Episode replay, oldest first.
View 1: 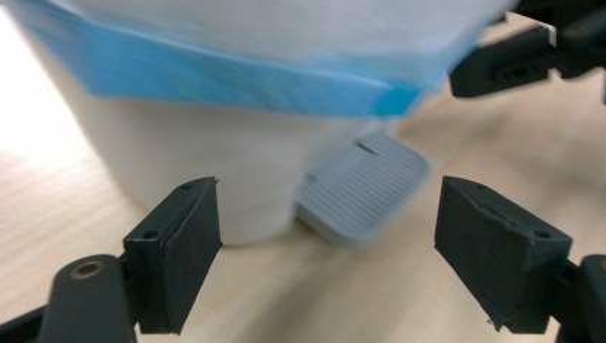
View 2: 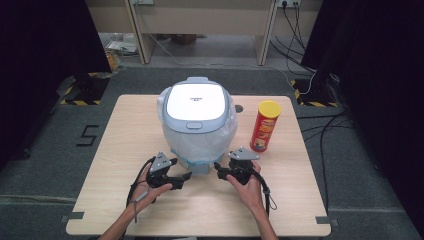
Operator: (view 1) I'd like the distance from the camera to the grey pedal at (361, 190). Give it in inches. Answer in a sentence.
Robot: The depth is 6.2 in.
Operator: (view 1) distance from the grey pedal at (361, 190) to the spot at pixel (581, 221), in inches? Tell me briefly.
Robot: roughly 5.8 in
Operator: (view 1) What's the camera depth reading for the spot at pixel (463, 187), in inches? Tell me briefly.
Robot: Somewhere near 3.3 in.
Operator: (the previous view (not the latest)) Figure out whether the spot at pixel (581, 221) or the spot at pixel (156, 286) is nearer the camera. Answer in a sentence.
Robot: It's the spot at pixel (156, 286).
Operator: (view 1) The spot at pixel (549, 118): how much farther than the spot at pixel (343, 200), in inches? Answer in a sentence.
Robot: The spot at pixel (549, 118) is farther by 4.3 in.
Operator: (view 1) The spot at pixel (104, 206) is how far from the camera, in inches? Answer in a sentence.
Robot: The depth is 6.6 in.
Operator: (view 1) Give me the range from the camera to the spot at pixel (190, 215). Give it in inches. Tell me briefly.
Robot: Roughly 2.9 in from the viewpoint.
